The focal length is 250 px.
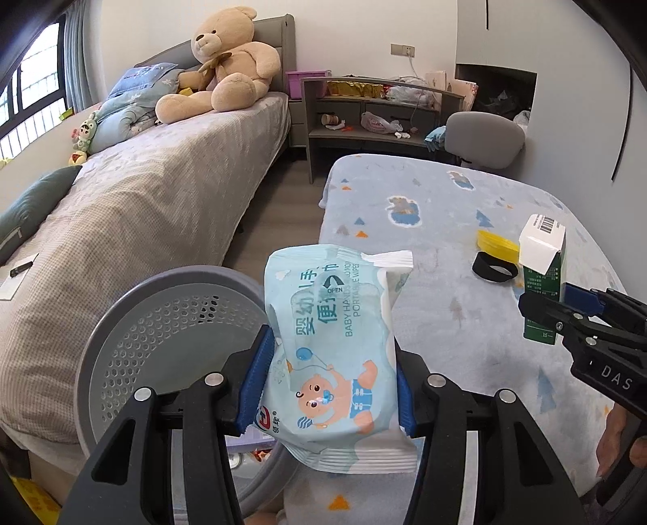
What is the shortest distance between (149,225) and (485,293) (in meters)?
0.625

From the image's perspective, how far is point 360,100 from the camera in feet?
3.999

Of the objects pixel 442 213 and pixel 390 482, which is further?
pixel 442 213

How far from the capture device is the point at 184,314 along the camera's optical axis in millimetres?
280

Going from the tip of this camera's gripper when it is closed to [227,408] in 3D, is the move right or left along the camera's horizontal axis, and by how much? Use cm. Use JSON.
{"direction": "left", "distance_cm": 3.0}

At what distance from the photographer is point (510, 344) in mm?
203

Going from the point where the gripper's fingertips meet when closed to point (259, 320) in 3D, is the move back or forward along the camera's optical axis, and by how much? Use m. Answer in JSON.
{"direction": "forward", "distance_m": 0.115}

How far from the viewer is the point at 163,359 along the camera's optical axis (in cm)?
28.2

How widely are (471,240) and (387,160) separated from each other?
0.295 metres

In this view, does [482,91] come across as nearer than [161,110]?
No

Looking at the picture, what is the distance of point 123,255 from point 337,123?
1.286 meters

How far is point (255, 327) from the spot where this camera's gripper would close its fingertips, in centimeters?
15.9

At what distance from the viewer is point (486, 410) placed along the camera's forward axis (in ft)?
0.203

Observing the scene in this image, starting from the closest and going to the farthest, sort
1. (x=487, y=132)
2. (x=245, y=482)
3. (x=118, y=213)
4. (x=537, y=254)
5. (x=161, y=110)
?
(x=537, y=254)
(x=245, y=482)
(x=118, y=213)
(x=487, y=132)
(x=161, y=110)

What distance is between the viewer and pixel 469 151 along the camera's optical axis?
0.751 meters

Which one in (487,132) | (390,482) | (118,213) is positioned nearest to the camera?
(390,482)

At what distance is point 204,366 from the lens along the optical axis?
13.17 inches

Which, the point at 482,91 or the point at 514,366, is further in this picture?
the point at 482,91

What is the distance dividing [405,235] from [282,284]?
0.832ft

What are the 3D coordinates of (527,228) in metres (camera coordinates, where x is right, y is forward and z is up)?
(0.124, 0.114, 0.029)

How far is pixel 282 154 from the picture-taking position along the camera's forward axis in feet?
5.110

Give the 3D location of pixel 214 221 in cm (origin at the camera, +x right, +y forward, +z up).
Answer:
(-34.7, 71.9, 17.1)

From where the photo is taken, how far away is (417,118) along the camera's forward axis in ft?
3.975

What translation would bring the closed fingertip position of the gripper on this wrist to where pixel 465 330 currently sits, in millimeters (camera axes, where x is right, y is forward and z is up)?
(143, 90, -21)

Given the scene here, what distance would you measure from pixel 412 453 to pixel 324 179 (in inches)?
55.91

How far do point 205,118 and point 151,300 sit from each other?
941 mm

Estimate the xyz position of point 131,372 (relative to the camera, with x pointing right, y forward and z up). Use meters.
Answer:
(-0.251, 0.232, -0.125)
